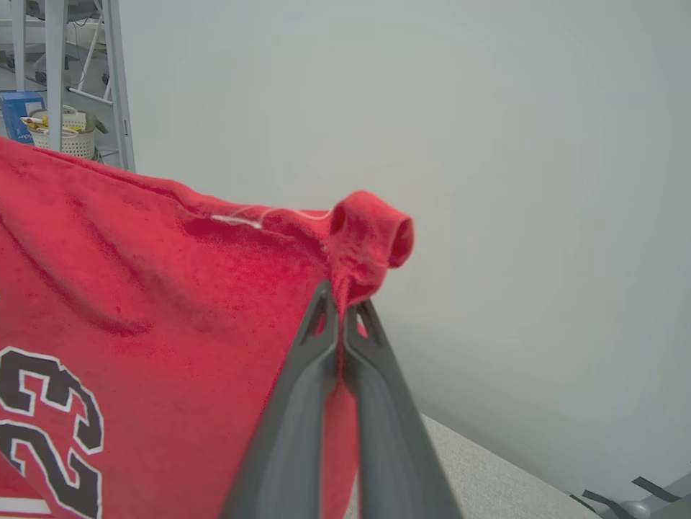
**What distance is the surface at <685, 132> from the camera at?**
35.6cm

**I want to know how far the surface at <603, 492> is from the surface at <489, 324>.**
35.4cm

**Tell me the distance from the viewpoint to the surface at <555, 42>.**
37.5cm

**Does the surface at <610, 484> fall at a range of less than 100cm from the camera? Return a boolean.**
true

**Find the distance between the surface at <443, 45> and the camera.**
42.5cm

**Looking at this photo, is the surface at <193, 89> or the surface at <489, 324> farther from where the picture was taken?**
the surface at <193, 89>

**Please verify whether the lens is less than 37cm from the surface at <603, 492>. Return a boolean.**
false

**How far is the surface at <610, 484> to the surface at <555, 42>?**
65.6cm

